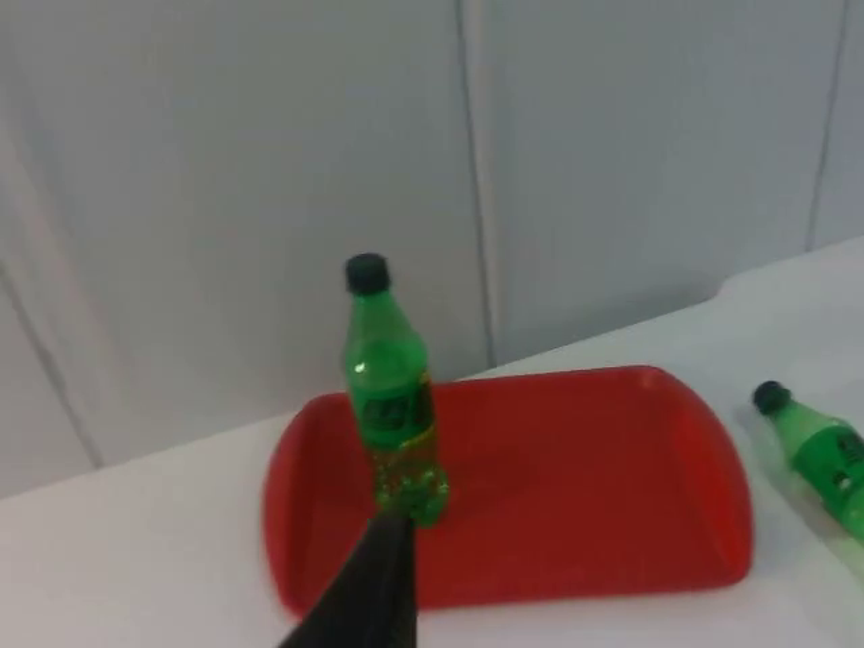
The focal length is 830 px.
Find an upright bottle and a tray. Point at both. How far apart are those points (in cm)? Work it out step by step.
Upright bottle: pixel (389, 393), depth ≈ 57.5 cm
Tray: pixel (581, 474), depth ≈ 69.8 cm
Difference in the image plane ≈ 17.2 cm
Depth difference = 69.8 − 57.5 = 12.3 cm
Distance = √(difference in the image plane² + depth difference²) = √(17.2² + 12.3²) = 21.1 cm
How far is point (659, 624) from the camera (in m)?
0.580
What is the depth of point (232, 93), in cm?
61.8
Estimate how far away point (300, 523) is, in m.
0.670
